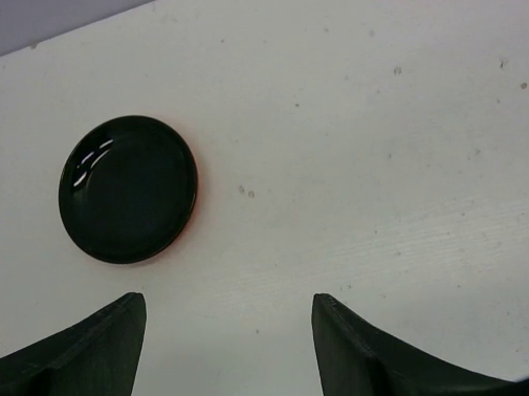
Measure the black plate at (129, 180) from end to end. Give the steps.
Physical size ≈ 14.7 cm
Endpoints: (127, 116), (127, 263)
Size in pixels = 263 - 116 = 147 px
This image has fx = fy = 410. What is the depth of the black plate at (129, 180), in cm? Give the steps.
Depth = focal length · physical size / size in pixels = 410 · 14.7 / 147 = 41.0 cm
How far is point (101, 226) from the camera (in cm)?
40.8
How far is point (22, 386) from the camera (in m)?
0.069
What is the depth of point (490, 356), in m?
0.339
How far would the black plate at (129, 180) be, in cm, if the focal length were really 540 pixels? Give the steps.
Depth = focal length · physical size / size in pixels = 540 · 14.7 / 147 = 54.0 cm
